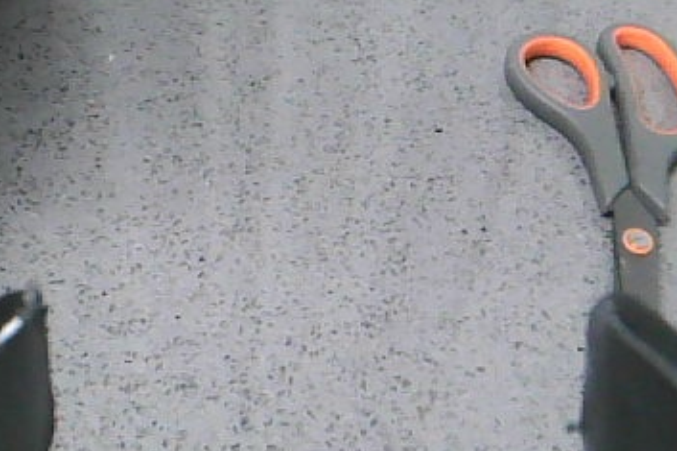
> Is the handle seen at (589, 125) inside a full-height crop that spans from the image's right edge to the gripper?
Yes.
> If a curtain were drawn across the photo starting from the right edge, would the handle be hidden before the centre is?
Yes.
